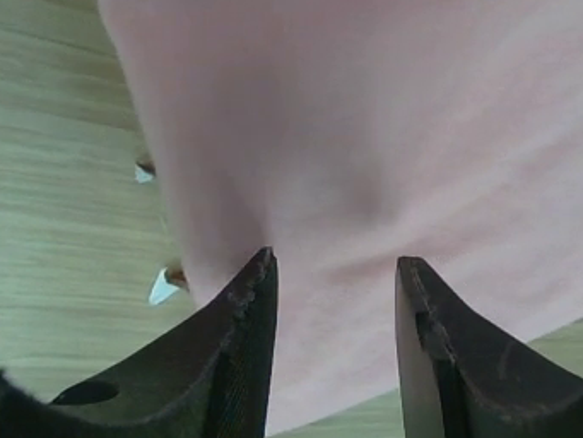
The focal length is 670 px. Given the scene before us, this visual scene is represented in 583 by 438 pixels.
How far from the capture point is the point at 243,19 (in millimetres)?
131

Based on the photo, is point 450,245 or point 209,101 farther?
point 450,245

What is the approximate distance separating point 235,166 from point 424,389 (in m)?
0.079

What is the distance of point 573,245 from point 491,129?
2.41 inches

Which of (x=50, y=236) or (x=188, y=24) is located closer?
(x=188, y=24)

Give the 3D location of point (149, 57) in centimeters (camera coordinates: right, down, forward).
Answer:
(-2.8, -3.2, 13.5)

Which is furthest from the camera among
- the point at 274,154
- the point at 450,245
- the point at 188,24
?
the point at 450,245

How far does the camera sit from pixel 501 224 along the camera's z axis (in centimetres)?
18.2

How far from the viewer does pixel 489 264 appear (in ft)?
0.631

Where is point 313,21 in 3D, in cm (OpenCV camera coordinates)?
(0.5, -3.9, 13.2)

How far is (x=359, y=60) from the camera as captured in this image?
13.9 centimetres

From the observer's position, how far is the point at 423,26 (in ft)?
0.444

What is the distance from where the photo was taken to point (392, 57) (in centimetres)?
13.9

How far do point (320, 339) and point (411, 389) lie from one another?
3.49 inches

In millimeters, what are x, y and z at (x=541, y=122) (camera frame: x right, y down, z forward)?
(61, -24, 159)

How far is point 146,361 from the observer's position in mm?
88

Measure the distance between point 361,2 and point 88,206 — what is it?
0.262ft

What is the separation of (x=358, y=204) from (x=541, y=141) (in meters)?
0.049

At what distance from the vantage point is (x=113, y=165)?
0.512 feet

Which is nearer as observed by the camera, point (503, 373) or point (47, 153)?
point (503, 373)

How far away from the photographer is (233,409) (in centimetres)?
8.8

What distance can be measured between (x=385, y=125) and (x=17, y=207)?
0.085m

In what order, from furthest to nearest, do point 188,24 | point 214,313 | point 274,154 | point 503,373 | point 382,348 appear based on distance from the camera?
point 382,348, point 274,154, point 188,24, point 214,313, point 503,373
